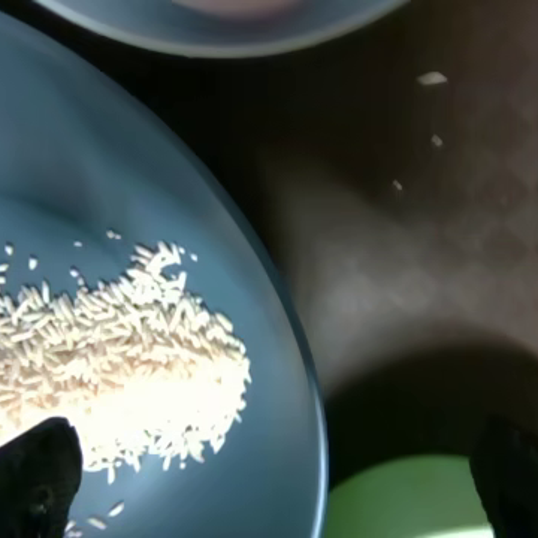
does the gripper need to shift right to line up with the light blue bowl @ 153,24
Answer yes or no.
no

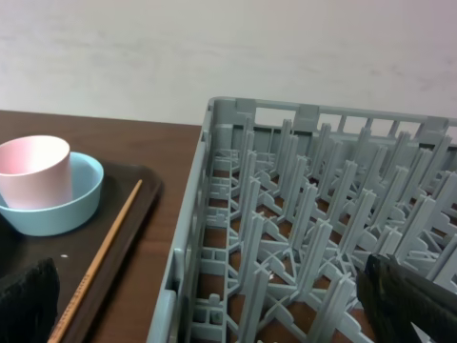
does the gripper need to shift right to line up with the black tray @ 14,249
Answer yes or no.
no

